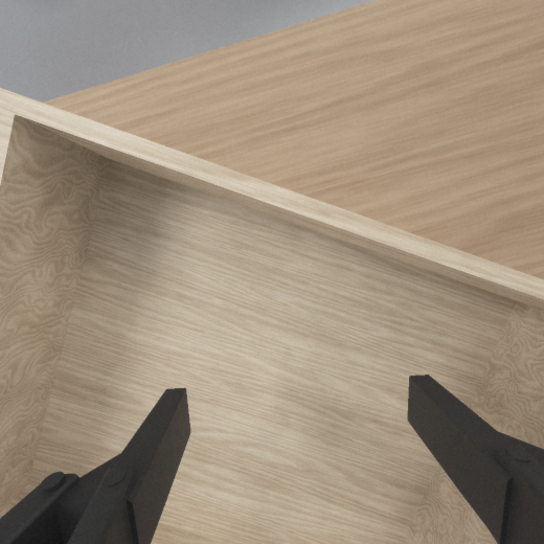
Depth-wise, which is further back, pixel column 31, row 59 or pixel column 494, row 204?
pixel column 31, row 59
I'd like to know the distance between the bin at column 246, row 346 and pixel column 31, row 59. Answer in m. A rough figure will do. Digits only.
1.14
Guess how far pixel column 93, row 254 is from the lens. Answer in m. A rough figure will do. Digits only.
0.16
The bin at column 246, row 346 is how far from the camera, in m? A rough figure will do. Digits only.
0.17
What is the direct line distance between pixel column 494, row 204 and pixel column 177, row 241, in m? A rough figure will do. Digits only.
0.19
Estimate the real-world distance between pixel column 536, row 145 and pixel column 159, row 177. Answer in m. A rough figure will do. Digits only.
0.22
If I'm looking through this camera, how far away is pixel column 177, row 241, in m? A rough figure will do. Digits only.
0.16
